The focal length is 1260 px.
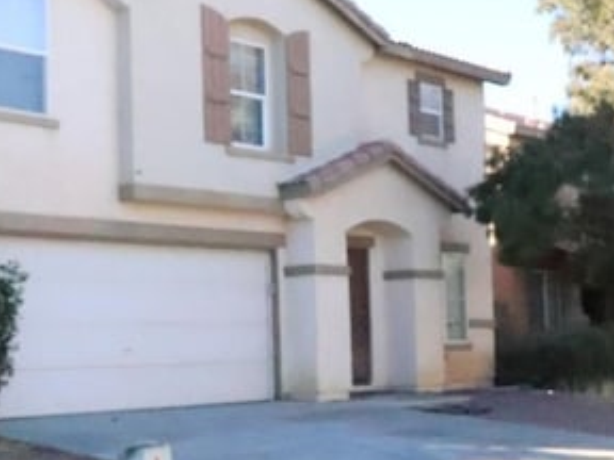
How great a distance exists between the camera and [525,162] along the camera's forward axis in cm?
1780

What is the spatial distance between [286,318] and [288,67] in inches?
137

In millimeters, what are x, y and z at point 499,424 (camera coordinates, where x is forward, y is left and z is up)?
(14839, -2300, -2325)

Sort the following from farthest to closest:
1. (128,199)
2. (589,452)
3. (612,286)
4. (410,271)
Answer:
(612,286) → (410,271) → (128,199) → (589,452)

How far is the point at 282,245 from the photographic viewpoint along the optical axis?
17461mm

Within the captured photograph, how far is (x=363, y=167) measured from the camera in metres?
17.8

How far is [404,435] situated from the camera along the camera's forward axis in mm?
13416

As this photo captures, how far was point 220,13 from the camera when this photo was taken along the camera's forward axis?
16.7m

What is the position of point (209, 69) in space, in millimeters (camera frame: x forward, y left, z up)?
(16433, 1247, 2076)

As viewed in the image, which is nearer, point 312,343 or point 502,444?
point 502,444

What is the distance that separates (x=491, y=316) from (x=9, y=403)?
9.19 m

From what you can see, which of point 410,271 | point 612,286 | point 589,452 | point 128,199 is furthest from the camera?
point 612,286

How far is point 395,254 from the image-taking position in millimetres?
19051

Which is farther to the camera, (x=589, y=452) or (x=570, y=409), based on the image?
(x=570, y=409)

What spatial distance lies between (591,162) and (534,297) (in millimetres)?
7716

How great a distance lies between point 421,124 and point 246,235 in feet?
15.9

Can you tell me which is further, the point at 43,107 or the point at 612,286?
the point at 612,286

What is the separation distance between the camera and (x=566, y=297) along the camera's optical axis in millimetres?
25107

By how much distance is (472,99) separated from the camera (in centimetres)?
2191

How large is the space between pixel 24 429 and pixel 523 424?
581 centimetres

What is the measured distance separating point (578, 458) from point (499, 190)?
656 centimetres

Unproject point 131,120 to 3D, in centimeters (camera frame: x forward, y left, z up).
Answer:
(1544, 213, 133)

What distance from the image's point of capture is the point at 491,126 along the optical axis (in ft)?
79.2
